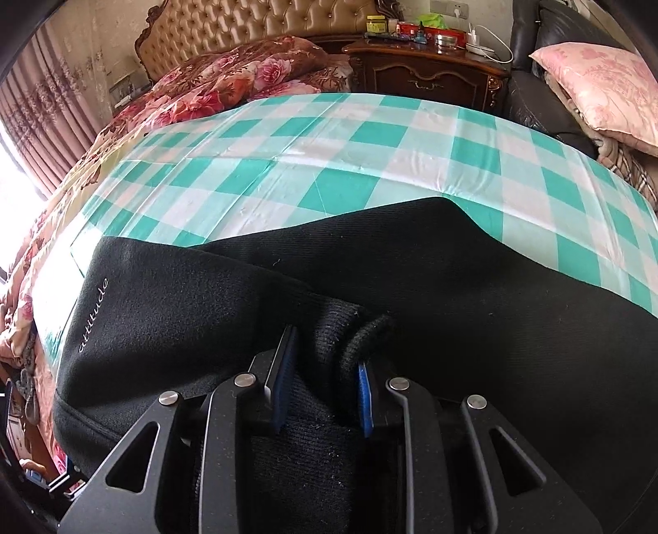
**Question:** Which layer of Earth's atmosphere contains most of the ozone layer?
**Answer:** The stratosphere

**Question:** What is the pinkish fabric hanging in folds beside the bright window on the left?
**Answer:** A curtain

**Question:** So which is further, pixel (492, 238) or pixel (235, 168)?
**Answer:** Pixel (235, 168) is more distant.

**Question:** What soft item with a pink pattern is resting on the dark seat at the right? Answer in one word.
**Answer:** Pillow

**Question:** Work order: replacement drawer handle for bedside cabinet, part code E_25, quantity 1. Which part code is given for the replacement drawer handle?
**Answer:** E_25

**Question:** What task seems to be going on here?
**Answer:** A gripper is handling or folding a black garment on a bed.

